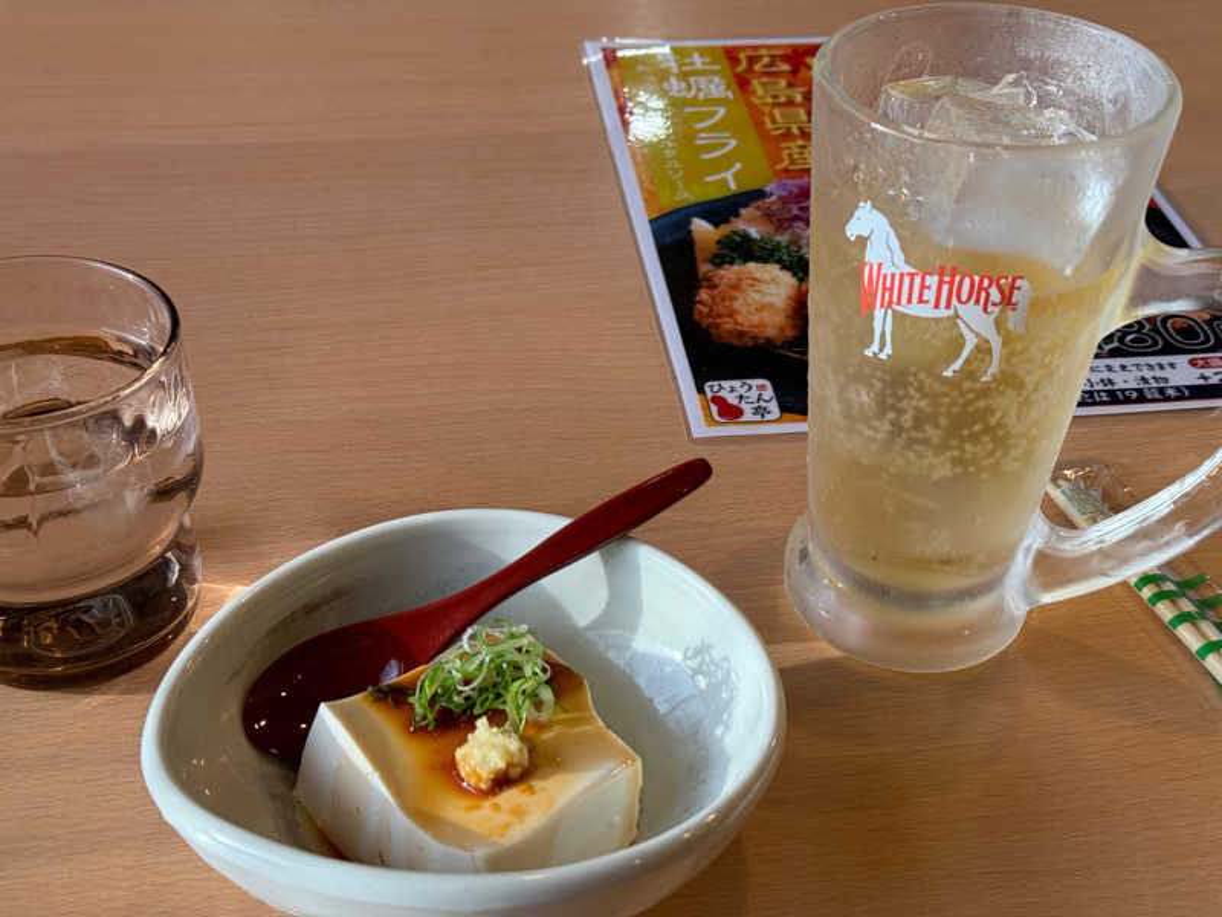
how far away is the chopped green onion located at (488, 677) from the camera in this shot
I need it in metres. 0.436m
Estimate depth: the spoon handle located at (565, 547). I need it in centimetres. 46.0cm
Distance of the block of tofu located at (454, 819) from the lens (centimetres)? 40.9cm
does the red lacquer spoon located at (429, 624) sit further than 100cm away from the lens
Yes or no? no
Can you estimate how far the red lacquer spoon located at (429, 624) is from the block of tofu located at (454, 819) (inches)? 2.4in
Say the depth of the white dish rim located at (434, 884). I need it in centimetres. 37.9cm
